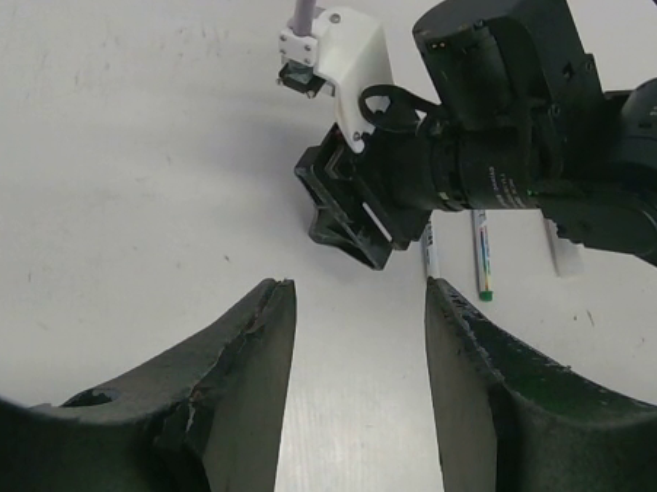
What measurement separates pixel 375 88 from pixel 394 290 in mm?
181

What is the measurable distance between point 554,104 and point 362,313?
0.786 feet

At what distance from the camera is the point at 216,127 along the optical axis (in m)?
0.466

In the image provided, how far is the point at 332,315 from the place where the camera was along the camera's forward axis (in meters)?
0.443

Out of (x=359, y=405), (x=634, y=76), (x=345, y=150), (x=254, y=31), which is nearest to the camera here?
(x=345, y=150)

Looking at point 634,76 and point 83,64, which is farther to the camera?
point 634,76

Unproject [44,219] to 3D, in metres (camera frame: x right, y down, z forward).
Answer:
(-0.201, -0.019, 0.412)

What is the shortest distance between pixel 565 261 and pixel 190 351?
477 mm

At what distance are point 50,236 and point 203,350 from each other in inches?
14.14

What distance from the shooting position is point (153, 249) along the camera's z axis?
42.4 cm

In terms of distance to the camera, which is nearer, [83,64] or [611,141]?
[611,141]

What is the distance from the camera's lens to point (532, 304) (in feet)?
1.603

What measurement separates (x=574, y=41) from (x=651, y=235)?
0.316ft

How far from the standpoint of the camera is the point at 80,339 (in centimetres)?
39.4

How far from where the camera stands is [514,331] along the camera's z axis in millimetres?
477

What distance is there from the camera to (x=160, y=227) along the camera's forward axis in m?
0.431

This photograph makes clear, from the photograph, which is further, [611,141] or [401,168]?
[401,168]

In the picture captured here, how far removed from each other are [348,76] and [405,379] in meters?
0.240

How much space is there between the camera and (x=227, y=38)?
1.620 feet

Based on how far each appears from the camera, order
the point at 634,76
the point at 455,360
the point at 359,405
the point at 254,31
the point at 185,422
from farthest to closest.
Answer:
1. the point at 634,76
2. the point at 254,31
3. the point at 359,405
4. the point at 455,360
5. the point at 185,422

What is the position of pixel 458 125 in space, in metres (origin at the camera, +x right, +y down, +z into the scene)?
(0.070, -0.065, 0.305)

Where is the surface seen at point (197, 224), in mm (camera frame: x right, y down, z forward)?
(-99, -16, 437)

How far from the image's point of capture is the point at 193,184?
0.447 m
